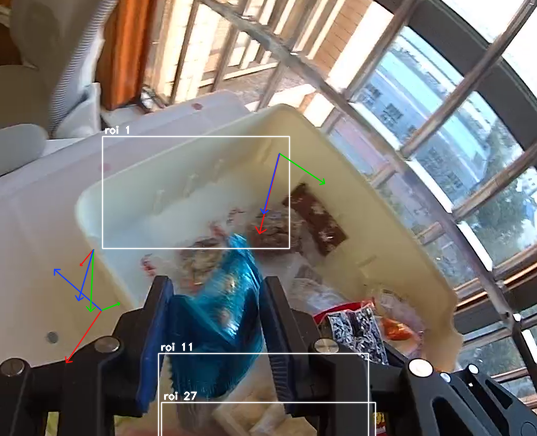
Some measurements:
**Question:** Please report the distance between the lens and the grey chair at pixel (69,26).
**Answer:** 29.7cm.

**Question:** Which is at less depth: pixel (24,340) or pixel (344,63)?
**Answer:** Pixel (24,340).

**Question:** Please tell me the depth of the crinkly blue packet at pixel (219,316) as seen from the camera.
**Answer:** 10.5cm.

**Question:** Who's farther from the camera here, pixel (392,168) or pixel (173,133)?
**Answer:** Pixel (392,168).

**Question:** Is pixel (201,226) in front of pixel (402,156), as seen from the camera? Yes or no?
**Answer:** Yes.

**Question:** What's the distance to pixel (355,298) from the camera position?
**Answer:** 34.5cm.

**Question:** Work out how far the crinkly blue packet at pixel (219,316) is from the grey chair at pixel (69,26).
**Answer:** 41.3cm.

